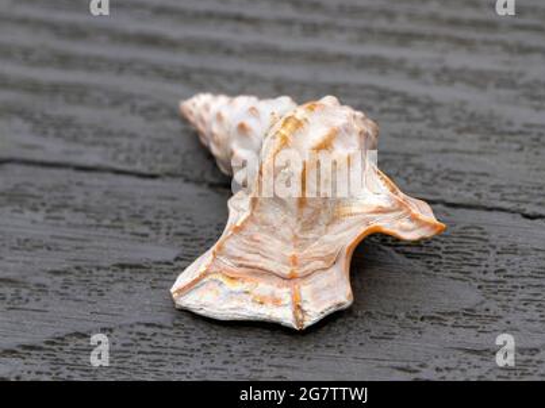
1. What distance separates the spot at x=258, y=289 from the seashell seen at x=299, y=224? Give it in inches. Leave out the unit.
0.3
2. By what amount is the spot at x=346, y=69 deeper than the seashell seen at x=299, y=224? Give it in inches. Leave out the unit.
1.6
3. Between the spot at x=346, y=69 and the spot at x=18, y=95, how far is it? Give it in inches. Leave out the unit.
1.9
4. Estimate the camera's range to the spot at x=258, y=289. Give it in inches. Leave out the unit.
5.6
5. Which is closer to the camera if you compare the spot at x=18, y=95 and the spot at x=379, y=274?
spot at x=379, y=274
